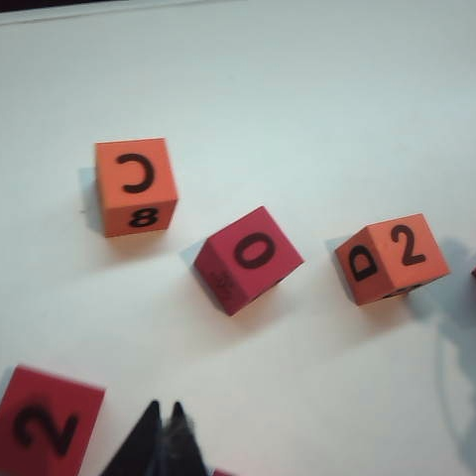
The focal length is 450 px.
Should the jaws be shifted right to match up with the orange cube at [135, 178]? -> nope
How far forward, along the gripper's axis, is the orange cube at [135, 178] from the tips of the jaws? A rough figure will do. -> around 0.22 metres
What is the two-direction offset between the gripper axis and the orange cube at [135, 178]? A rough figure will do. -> left: 0.04 metres and down: 0.03 metres
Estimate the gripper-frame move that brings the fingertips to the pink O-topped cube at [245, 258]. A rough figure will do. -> right: 0.03 metres, down: 0.08 metres and forward: 0.19 metres
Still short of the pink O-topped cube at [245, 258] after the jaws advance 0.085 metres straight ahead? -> yep
